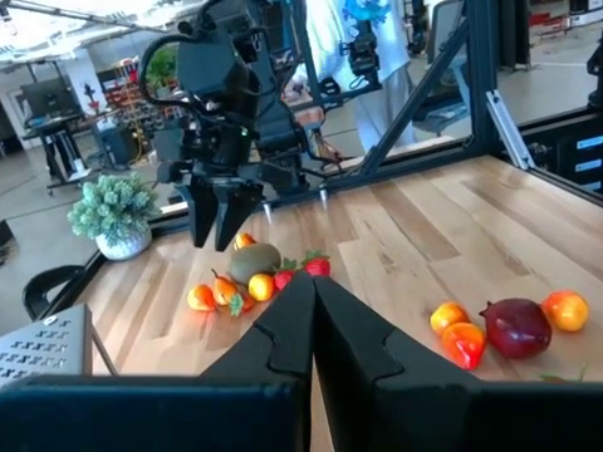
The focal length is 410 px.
distance camera to the spot at (594, 188):
79.9 centimeters
distance camera to the spot at (137, 30):
449.9 centimeters
distance camera to the spot at (104, 281):
66.0 centimeters
